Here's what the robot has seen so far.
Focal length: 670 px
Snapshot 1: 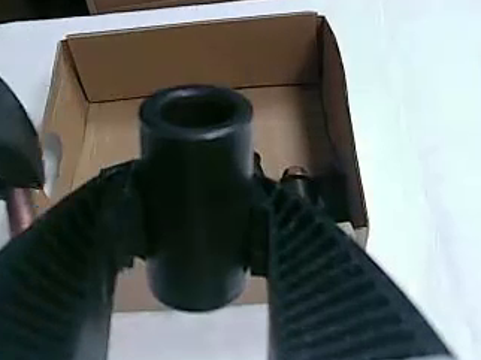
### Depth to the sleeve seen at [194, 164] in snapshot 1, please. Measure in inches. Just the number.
4.9

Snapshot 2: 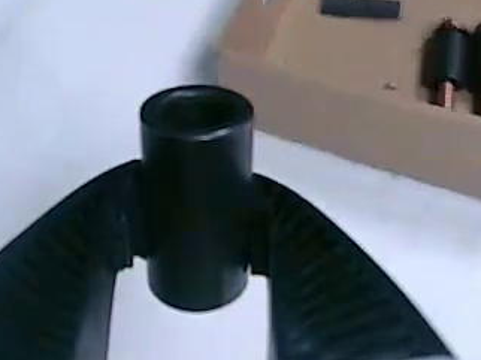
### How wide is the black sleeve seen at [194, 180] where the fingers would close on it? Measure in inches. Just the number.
1.0

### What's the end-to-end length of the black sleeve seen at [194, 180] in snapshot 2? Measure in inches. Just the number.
1.8

